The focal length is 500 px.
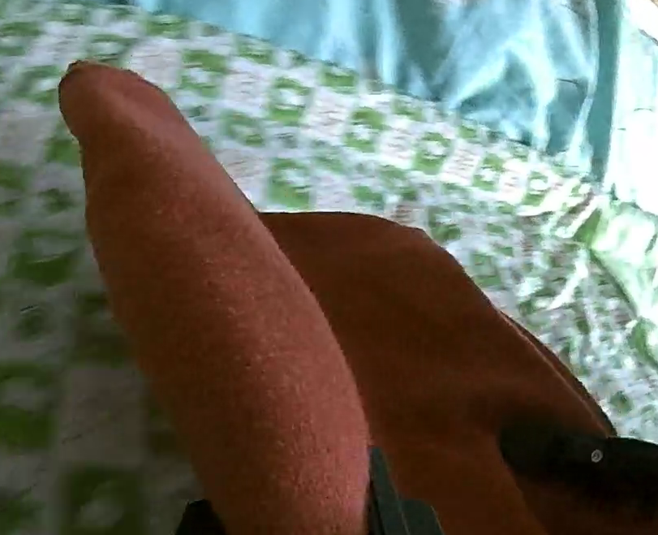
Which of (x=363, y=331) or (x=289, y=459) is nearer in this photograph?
(x=289, y=459)

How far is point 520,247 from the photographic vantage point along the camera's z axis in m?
0.540

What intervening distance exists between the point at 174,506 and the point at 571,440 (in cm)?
16.8

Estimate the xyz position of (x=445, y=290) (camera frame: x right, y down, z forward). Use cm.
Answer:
(5.3, 1.0, 22.7)

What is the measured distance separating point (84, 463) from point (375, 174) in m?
0.362

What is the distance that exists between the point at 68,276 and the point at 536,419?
0.250 meters

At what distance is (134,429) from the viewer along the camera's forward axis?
217 millimetres

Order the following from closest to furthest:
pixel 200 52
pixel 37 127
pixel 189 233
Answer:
pixel 189 233, pixel 37 127, pixel 200 52

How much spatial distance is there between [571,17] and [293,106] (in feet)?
1.284

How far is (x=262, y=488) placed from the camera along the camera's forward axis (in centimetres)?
8.2

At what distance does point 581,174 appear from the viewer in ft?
2.198

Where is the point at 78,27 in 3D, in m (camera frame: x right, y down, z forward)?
(-0.209, -0.213, 0.358)

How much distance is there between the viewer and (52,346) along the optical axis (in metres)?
0.228

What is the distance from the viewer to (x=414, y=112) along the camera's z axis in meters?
0.513

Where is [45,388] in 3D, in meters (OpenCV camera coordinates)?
(-0.137, 0.055, 0.210)

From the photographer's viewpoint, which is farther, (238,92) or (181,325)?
(238,92)

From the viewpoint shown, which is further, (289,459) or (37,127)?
(37,127)

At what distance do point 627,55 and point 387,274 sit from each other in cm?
63.8

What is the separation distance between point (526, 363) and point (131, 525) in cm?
18.0

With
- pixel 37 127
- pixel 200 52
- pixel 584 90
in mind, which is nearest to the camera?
pixel 37 127

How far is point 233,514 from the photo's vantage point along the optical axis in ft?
0.265

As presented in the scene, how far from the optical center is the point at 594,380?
1.441 ft

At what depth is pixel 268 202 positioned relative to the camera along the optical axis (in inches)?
14.79
